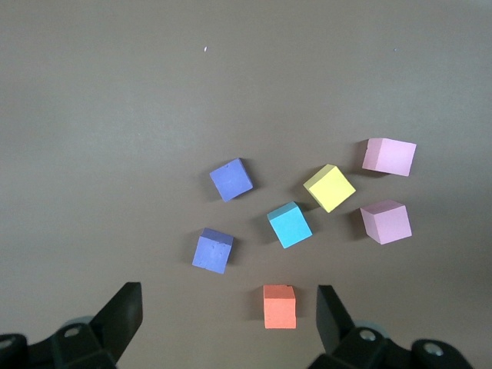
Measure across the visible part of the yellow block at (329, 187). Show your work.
True size ≈ 6.5 cm
Edges: (315, 199), (343, 176)
Size in pixels = sqrt((343 - 315)^2 + (199 - 176)^2) = 36 px
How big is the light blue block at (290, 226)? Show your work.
True size ≈ 7.5 cm
Edges: (280, 206), (298, 242)
Size in pixels = sqrt((298 - 280)^2 + (242 - 206)^2) = 40 px
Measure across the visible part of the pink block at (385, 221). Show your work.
True size ≈ 8.2 cm
Edges: (365, 227), (407, 215)
Size in pixels = sqrt((407 - 365)^2 + (227 - 215)^2) = 44 px
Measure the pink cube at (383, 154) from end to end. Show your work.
True size ≈ 8.2 cm
Edges: (365, 151), (411, 160)
Size in pixels = sqrt((411 - 365)^2 + (160 - 151)^2) = 47 px
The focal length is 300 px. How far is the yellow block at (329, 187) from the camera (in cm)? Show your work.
Depth = focal length * true size / size in pixels = 300 * 6.5 / 36 = 54.2 cm
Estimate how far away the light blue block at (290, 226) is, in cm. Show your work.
Depth = focal length * true size / size in pixels = 300 * 7.5 / 40 = 56.2 cm
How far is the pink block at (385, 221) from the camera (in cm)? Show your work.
Depth = focal length * true size / size in pixels = 300 * 8.2 / 44 = 55.9 cm
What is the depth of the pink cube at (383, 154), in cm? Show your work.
Depth = focal length * true size / size in pixels = 300 * 8.2 / 47 = 52.3 cm
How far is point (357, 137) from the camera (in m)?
0.588
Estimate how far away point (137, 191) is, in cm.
59.8
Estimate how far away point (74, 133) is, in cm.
58.2
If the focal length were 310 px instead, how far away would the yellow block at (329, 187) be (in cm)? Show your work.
Depth = focal length * true size / size in pixels = 310 * 6.5 / 36 = 56.0 cm
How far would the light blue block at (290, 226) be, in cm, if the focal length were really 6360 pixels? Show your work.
Depth = focal length * true size / size in pixels = 6360 * 7.5 / 40 = 1192.5 cm
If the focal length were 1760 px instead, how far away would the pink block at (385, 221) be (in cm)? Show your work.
Depth = focal length * true size / size in pixels = 1760 * 8.2 / 44 = 328.0 cm
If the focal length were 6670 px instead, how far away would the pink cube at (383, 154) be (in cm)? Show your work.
Depth = focal length * true size / size in pixels = 6670 * 8.2 / 47 = 1163.7 cm
